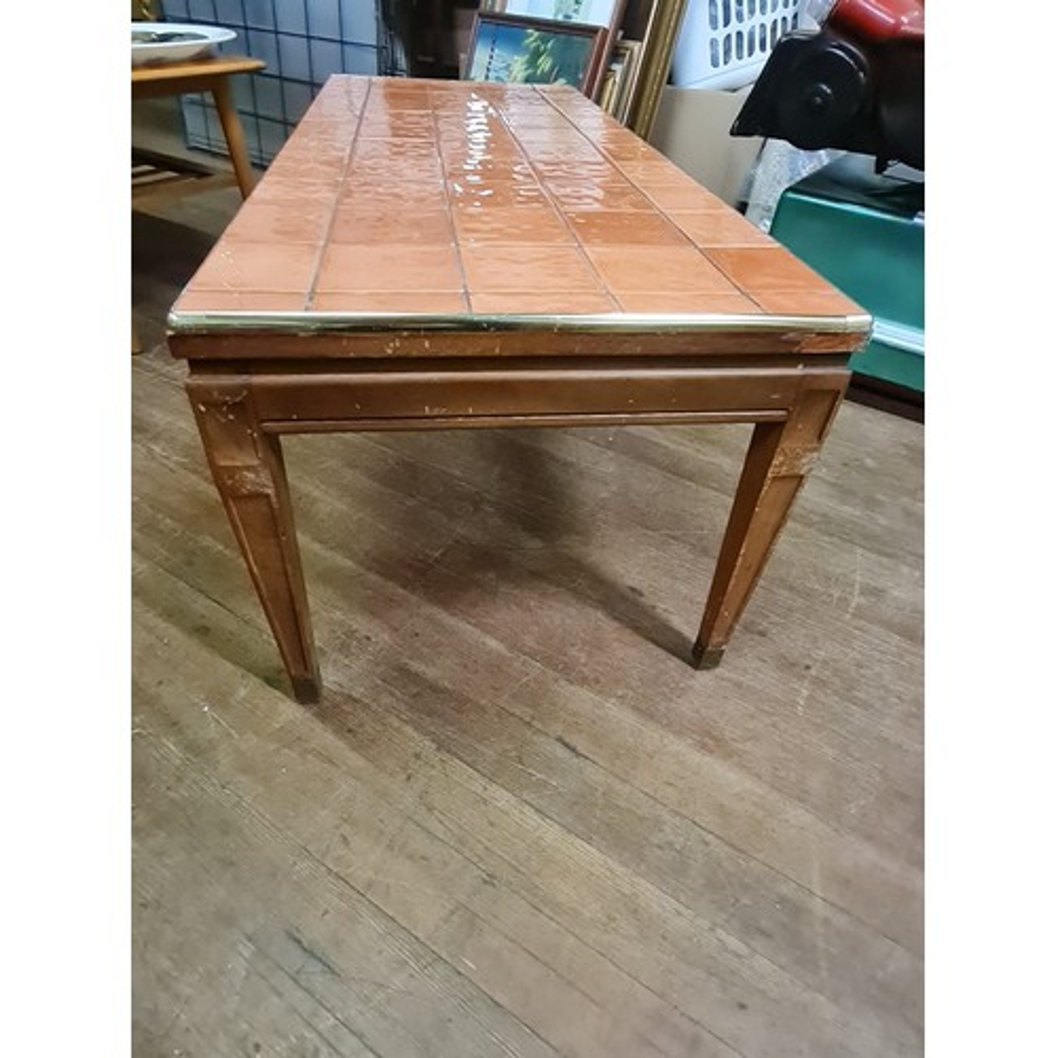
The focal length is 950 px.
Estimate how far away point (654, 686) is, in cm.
89.8
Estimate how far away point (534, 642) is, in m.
0.936
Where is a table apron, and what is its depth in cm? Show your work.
Pixel: (513, 398)
Edge pixels: (195, 398), (843, 386)
Apparent span = √((843 − 195)² + (398 − 386)²) = 648 px
Real span ≈ 45.3 cm
Depth = focal length × real span / apparent span = 950 × 45.3 / 648 = 66.4 cm
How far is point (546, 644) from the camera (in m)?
0.934
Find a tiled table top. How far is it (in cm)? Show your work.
Pixel: (487, 223)
Edge pixels: (240, 210), (868, 318)
Apparent span = √((868 − 240)² + (318 − 210)²) = 637 px
Real span ≈ 49.8 cm
Depth = focal length × real span / apparent span = 950 × 49.8 / 637 = 74.3 cm
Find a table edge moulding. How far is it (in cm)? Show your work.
Pixel: (506, 309)
Edge pixels: (183, 297), (868, 329)
Apparent span = √((868 − 183)² + (329 − 297)²) = 686 px
Real span ≈ 49.1 cm
Depth = focal length × real span / apparent span = 950 × 49.1 / 686 = 68.0 cm
